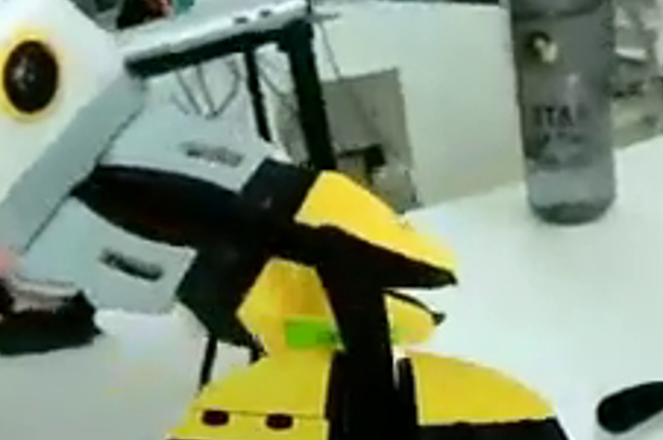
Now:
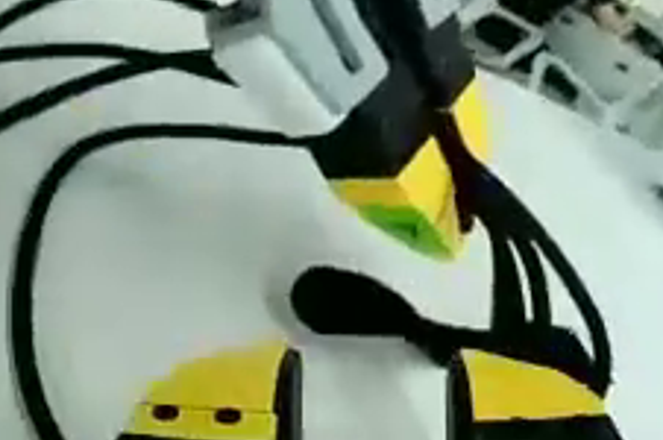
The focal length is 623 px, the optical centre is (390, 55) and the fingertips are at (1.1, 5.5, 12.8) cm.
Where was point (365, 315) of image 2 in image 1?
[644, 408]
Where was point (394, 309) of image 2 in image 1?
[657, 394]
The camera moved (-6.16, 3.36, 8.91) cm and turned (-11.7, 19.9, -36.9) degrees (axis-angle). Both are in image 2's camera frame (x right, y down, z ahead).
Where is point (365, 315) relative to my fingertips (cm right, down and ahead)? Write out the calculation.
In image 1: (644, 408)
Lens distortion: noticeable, but triangulation still works here
With the camera's turn undone = (644, 408) rotated by (11.7, -19.9, 36.9) degrees = (224, 264)
Shift in x = 224 - 365 = -141 px
Pixels from centre = 224 - 390 = -166 px
Depth = (focal length × move right - pixels from centre × move ahead) / shift = (623 × (-6.16) - (-166) × 8.91) / (-141) = (-3837.68 - (-1479.06)) / (-141) = -2358.62 / (-141) = 16.7 cm
Right of the camera ≈ -0.7 cm
Down from the camera ≈ 7.5 cm
Offset = (right, down, depth) - fingertips = (-0.7, 7.5, 16.7) - (1.1, 5.5, 12.8) = (-1.8, 2.0, 3.9) cm
Between the fingers? no
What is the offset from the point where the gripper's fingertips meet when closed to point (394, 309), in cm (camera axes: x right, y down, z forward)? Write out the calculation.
In image 1: (657, 394)
Lens distortion: noticeable, but triangulation still works here
With the camera's turn undone = (657, 394) rotated by (11.7, -19.9, 36.9) degrees = (241, 259)
Shift in x = 241 - 394 = -153 px
Pixels from centre = 241 - 390 = -149 px
Depth = (focal length × move right - pixels from centre × move ahead) / shift = (623 × (-6.16) - (-149) × 8.91) / (-153) = (-3837.68 - (-1327.59)) / (-153) = -2510.09 / (-153) = 16.4 cm
Right of the camera ≈ 0.1 cm
Down from the camera ≈ 7.1 cm
Offset = (right, down, depth) - fingertips = (0.1, 7.1, 16.4) - (1.1, 5.5, 12.8) = (-1.0, 1.6, 3.6) cm
Between the fingers? no
